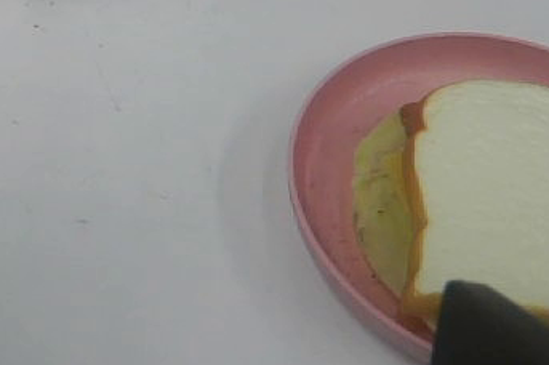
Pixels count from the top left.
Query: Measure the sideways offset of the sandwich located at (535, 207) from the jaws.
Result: 157mm right
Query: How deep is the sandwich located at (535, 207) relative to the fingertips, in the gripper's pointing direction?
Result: around 223mm
